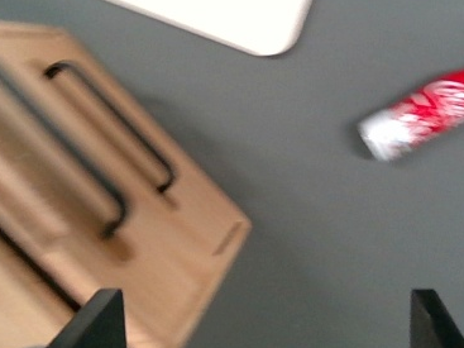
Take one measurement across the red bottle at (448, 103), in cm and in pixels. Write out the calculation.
Physical size ~ 5.5 cm
Edge pixels: (436, 80), (459, 124)
Size in pixels = sqrt((459 - 436)**2 + (124 - 80)**2) = 50 px
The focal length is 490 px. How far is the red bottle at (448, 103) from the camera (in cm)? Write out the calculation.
Distance = focal length * physical size / size in pixels = 490 * 5.5 / 50 = 53.9 cm
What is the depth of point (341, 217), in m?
0.604
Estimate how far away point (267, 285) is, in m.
0.630
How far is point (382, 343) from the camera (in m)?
0.626
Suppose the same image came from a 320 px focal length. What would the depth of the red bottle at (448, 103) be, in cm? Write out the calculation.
Distance = focal length * physical size / size in pixels = 320 * 5.5 / 50 = 35.2 cm
